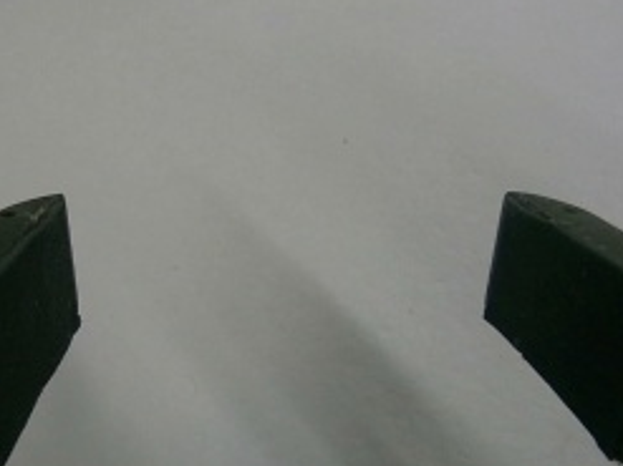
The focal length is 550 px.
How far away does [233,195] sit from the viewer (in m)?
0.168

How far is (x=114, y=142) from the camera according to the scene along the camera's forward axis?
0.581 ft

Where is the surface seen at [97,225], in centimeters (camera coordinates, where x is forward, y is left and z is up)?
(16.2, 6.6, 0.2)

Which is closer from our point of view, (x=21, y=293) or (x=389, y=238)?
(x=21, y=293)

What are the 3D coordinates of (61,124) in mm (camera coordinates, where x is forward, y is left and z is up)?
(180, 86, 37)

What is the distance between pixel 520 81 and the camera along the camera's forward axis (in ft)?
0.629

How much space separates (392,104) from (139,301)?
0.339 feet

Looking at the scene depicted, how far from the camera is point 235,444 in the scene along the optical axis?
134 mm

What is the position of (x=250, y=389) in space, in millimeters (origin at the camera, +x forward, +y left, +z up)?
(141, 16, -41)

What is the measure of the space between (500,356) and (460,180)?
0.054 m

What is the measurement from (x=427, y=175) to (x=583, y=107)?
58mm

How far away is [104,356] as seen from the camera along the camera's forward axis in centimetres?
14.3

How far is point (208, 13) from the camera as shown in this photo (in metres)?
0.206

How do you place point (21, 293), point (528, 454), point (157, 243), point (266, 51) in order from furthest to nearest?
point (266, 51) > point (157, 243) > point (528, 454) > point (21, 293)

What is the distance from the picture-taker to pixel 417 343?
148 millimetres

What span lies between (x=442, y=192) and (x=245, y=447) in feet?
0.304

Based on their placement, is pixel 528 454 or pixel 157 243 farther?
pixel 157 243

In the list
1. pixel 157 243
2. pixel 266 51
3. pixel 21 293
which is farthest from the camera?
pixel 266 51

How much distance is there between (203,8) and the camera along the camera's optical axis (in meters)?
0.207

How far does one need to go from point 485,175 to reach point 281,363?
85mm

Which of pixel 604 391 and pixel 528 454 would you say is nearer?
pixel 604 391

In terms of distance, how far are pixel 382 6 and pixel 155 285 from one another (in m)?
0.134

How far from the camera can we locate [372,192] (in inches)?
6.69
